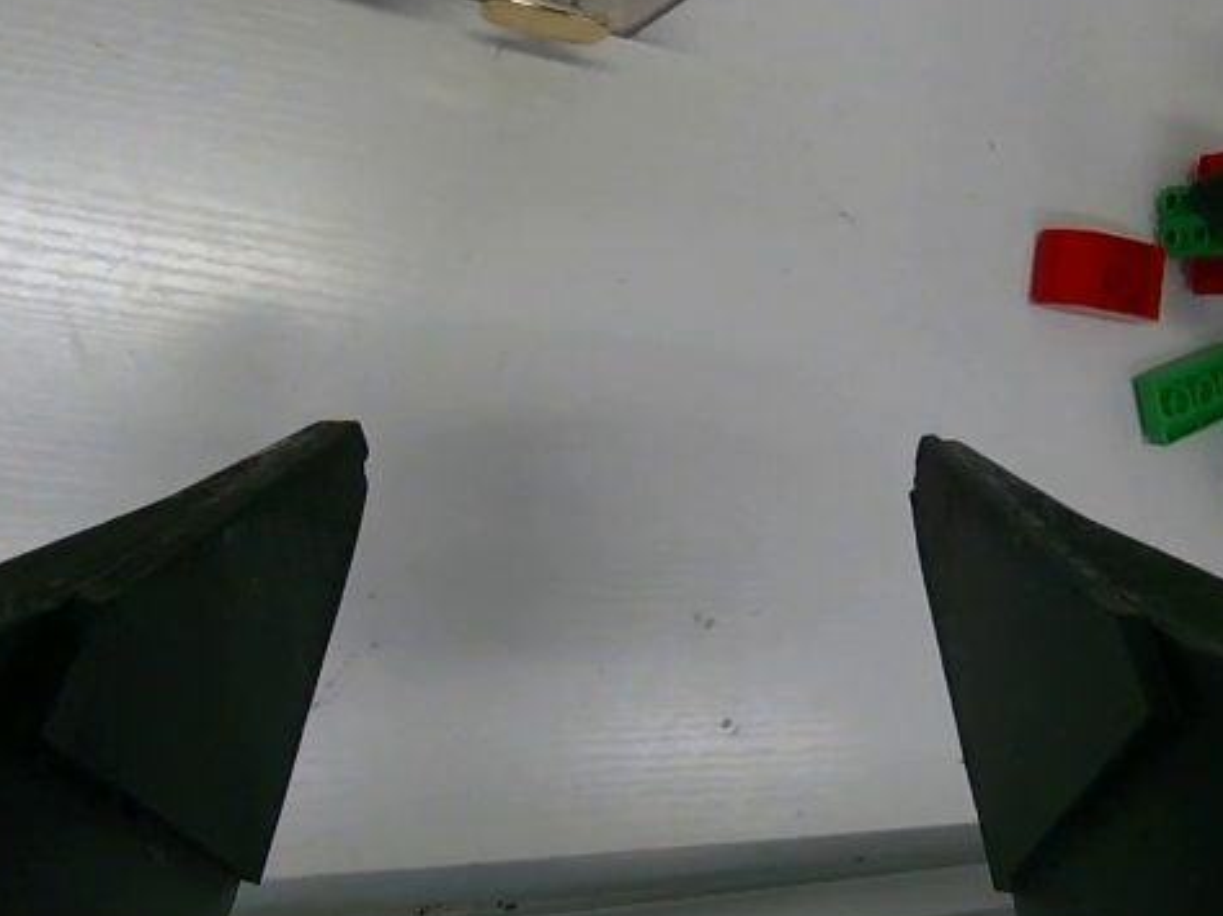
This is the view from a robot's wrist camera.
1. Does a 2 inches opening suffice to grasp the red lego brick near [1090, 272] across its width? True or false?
true
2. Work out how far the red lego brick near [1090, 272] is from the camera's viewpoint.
16.2 inches
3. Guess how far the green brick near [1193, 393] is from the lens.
17.7 inches
